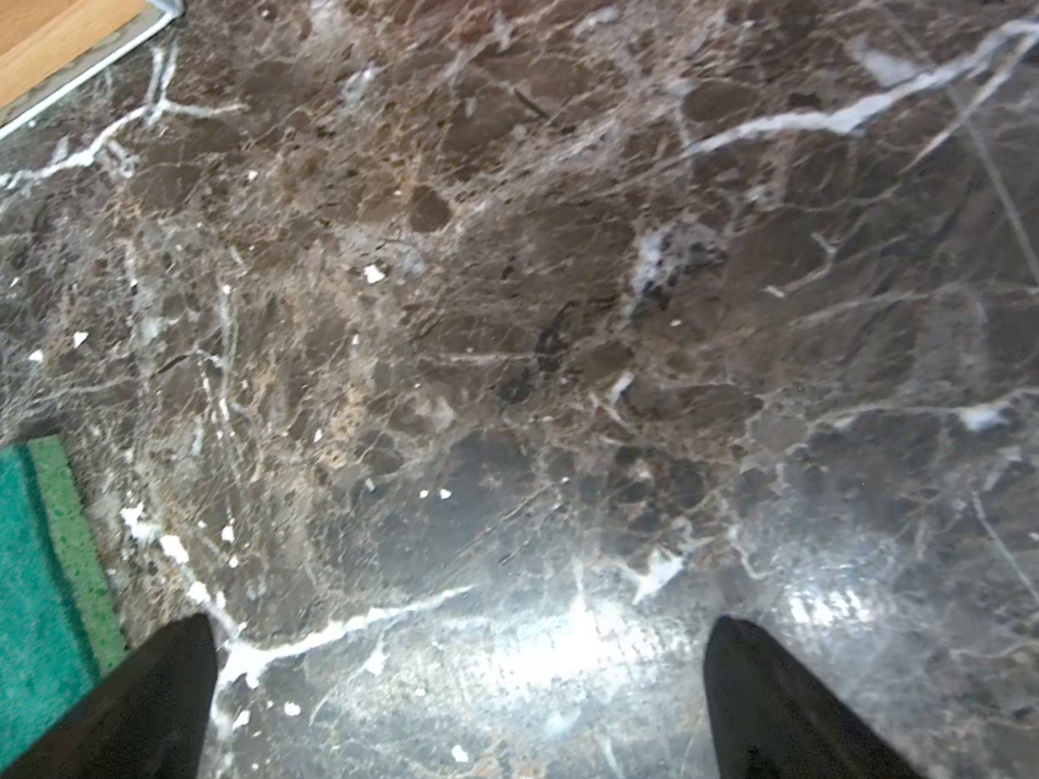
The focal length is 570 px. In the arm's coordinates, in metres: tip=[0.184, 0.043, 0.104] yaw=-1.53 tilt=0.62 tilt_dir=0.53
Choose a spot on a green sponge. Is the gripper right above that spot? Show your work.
Green sponge: at (8, 539)
Where the gripper would land: (553, 507)
Offset right in the picture ≈ -0.230 m
Offset up in the picture ≈ -0.027 m
Picture right, in the arm's axes = (cos(yaw), sin(yaw)) = (cos(-1.53), sin(-1.53)) = (0.041, -0.999)
Picture up, in the arm's axes = (-sin(yaw), cos(yaw)) = (0.999, 0.041)
Move = offset right × picture right + offset up × picture up = -0.230 × (0.041, -0.999) + (-0.027) × (0.999, 0.041) = (-0.036, 0.229) m
Goal = tip + move = (0.184, 0.043) + (-0.036, 0.229) = (0.148, 0.272) m
Length of the move = √((-0.036)² + 0.229²) = 0.232 m
Lined up (within 0.02 m)? 0.232 ≥ 0.02, so no
